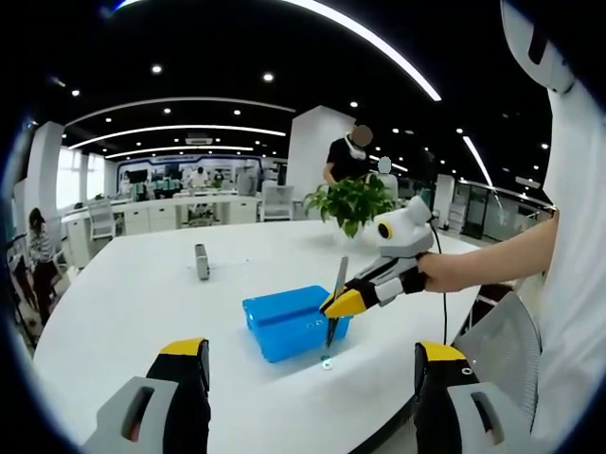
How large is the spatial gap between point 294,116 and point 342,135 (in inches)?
52.98

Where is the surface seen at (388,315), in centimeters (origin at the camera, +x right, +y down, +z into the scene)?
(16.6, 15.5, 40.7)

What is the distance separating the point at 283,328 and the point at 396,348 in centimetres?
20.9

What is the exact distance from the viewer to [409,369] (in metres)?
0.253

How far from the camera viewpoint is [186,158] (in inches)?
170.99

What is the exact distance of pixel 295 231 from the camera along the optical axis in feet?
3.527

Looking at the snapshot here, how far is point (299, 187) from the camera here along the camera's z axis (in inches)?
135.93

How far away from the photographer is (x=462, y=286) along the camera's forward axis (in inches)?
8.87

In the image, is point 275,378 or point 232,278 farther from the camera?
point 232,278

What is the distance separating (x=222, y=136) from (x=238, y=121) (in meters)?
0.800

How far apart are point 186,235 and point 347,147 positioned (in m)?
1.411

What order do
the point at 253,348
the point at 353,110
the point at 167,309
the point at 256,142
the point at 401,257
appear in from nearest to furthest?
the point at 401,257, the point at 253,348, the point at 167,309, the point at 353,110, the point at 256,142

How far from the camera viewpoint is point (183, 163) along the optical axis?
4.337 m

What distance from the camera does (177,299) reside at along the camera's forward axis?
0.368 m

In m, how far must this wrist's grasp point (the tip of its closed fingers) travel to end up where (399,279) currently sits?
0.142

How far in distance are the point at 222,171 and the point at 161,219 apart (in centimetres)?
342.9

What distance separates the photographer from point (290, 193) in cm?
299.6

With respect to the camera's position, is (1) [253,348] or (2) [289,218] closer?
(1) [253,348]

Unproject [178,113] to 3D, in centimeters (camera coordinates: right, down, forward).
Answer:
(-299.8, -291.9, 289.9)

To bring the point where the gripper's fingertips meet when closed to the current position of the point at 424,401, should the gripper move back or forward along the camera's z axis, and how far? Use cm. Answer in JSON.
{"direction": "back", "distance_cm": 6.3}

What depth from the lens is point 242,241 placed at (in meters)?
0.819

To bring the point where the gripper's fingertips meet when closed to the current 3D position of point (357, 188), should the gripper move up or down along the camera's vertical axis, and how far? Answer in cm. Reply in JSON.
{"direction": "up", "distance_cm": 28.5}

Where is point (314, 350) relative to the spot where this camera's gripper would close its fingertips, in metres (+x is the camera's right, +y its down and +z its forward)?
(-0.003, 0.114, 0.183)

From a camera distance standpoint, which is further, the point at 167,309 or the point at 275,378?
the point at 167,309

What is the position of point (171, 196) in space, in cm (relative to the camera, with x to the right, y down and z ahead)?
(-358.6, -125.7, 397.7)

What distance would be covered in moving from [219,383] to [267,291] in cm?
27.4

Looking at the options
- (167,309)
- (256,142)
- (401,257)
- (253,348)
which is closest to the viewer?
(401,257)
